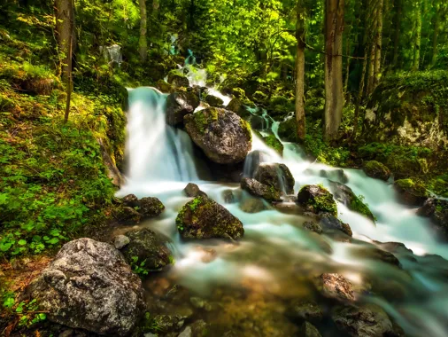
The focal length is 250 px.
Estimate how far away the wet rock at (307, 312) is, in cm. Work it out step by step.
Edge pixels: (293, 309), (323, 309)
Real span ≈ 39.9 cm
Span in the image = 323 - 293 = 30 px
Distance from the camera = focal length × real span / span in the image = 250 × 39.9 / 30 = 332.5 cm
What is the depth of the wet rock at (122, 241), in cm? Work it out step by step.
Edge pixels: (113, 241), (130, 241)
Real span ≈ 25.2 cm
Span in the image = 130 - 113 = 17 px
Distance from the camera = focal length × real span / span in the image = 250 × 25.2 / 17 = 370.6 cm
